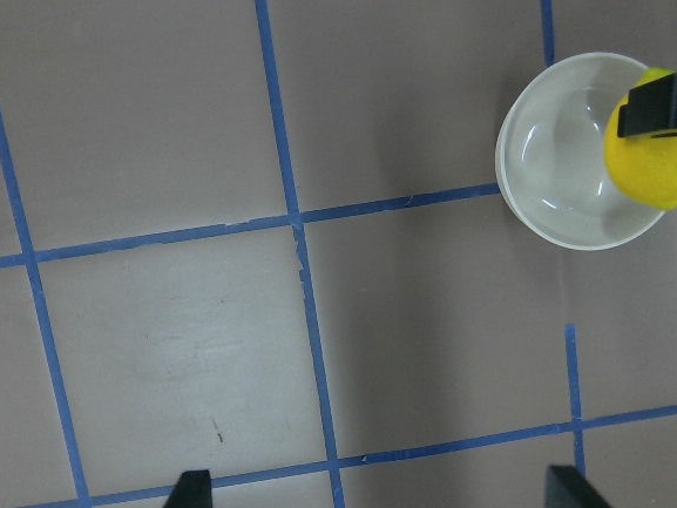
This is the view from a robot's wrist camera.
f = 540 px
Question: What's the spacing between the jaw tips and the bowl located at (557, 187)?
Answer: 40.8cm

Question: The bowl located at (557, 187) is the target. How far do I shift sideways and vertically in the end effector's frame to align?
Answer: 18.8cm to the right, 10.7cm up

